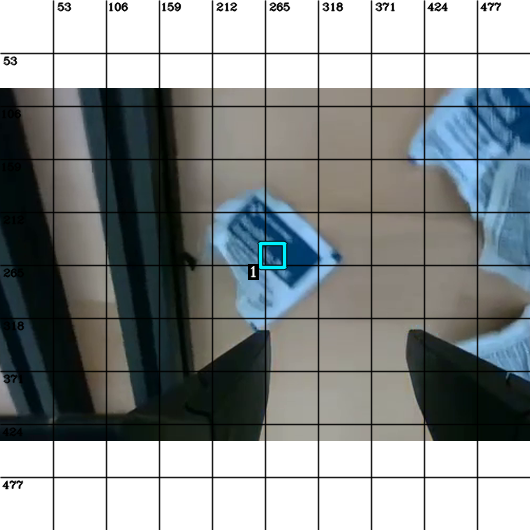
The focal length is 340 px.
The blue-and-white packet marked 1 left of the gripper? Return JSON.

{"value": true}

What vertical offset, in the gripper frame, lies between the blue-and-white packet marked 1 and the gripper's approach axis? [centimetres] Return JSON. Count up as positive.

{"up_cm": 2.0}

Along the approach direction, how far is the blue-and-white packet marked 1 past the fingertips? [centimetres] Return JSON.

{"value_cm": 3.1}

